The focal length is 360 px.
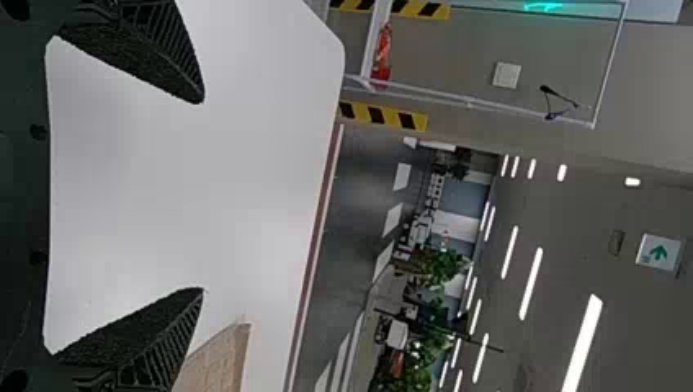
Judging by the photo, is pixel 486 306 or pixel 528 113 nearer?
pixel 528 113

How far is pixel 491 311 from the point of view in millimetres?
8787

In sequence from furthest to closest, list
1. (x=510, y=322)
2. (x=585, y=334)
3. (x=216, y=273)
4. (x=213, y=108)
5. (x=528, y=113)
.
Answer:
(x=510, y=322)
(x=585, y=334)
(x=528, y=113)
(x=216, y=273)
(x=213, y=108)

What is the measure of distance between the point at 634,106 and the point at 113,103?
2232mm

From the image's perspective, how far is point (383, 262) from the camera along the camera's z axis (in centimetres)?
771.8

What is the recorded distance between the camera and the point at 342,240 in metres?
4.090

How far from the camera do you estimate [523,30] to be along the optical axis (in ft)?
6.186

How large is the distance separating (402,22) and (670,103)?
1420 mm

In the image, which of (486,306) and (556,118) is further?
(486,306)

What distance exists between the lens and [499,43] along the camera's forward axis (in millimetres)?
1924

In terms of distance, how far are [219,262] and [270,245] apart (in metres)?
0.108

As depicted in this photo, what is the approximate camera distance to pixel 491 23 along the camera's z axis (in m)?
1.935

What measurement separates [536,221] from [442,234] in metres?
7.593

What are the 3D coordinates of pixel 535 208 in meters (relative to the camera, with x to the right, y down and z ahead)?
(3.779, 0.276, 7.059)

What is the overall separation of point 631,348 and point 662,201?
123.9cm

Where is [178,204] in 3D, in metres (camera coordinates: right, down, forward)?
(-0.141, 0.009, 0.296)

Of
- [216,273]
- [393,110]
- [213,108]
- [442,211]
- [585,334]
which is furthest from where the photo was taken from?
[442,211]

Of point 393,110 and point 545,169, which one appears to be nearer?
point 393,110

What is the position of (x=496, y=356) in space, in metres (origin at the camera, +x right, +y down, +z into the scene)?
(3.027, 3.297, 7.123)

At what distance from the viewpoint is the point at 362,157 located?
410.7cm

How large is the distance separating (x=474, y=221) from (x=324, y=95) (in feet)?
47.429

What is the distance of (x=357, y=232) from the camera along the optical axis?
4.724 m

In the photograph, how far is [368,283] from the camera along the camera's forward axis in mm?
6489
